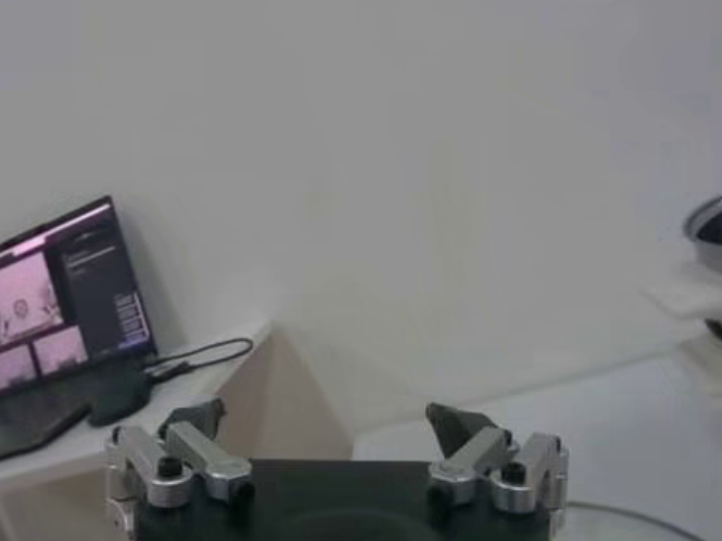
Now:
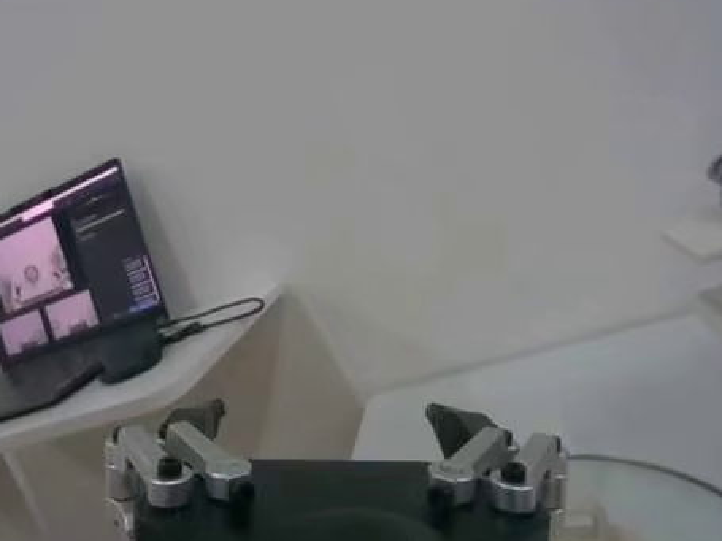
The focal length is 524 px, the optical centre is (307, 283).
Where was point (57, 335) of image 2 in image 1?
[46, 370]
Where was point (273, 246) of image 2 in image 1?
[264, 284]
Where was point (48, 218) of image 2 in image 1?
[39, 253]
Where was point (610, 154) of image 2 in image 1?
[592, 199]
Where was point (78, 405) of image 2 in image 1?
[66, 448]
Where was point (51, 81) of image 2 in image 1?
[46, 119]
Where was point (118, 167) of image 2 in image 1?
[110, 204]
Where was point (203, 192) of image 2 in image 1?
[195, 230]
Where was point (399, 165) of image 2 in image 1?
[387, 207]
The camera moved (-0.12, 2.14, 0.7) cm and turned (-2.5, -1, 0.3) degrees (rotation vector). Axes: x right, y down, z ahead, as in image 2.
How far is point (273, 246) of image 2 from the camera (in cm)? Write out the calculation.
Same point in image 1: (264, 284)
Lens distortion: small
With the camera's turn undone = (264, 284) rotated by (2.5, 1, -0.3) degrees = (273, 261)
Disparity in y = 261 − 246 = 15 px
Pixels from centre = 261 − 283 = -22 px
Depth = (focal length × move down − pixels from centre × move ahead) / disparity = (524 × 2.14 − (-22) × 0.7) / 15 = (1121.36 − (-15.4)) / 15 = 1136.76 / 15 = 75.8 cm
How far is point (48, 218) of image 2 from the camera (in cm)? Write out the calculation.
Same point in image 1: (39, 253)
Lens distortion: small
With the camera's turn undone = (39, 253) rotated by (2.5, 1, -0.3) degrees = (49, 232)
Disparity in y = 232 − 218 = 14 px
Pixels from centre = 232 − 283 = -51 px
Depth = (focal length × move down − pixels from centre × move ahead) / disparity = (524 × 2.14 − (-51) × 0.7) / 14 = (1121.36 − (-35.7)) / 14 = 1157.06 / 14 = 82.6 cm
